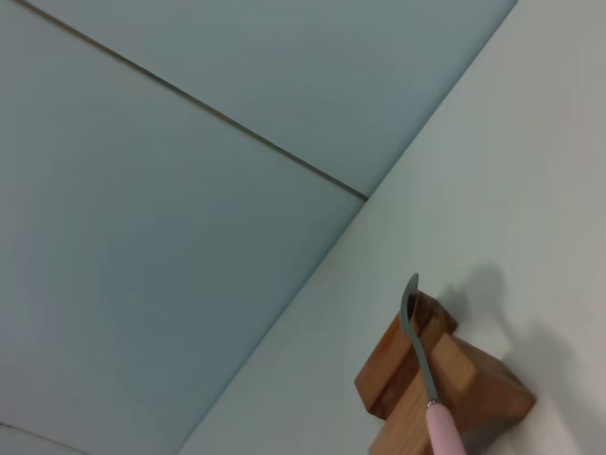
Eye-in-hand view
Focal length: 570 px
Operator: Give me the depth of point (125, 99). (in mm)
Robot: 412 mm from the camera.
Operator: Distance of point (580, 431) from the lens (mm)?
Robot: Roughly 186 mm.
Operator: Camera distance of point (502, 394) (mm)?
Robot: 203 mm from the camera.
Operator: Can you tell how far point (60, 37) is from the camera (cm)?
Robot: Estimated at 38.8 cm.
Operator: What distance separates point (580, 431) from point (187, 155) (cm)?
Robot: About 33.1 cm, straight-line.
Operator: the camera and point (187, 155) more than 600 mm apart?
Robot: No
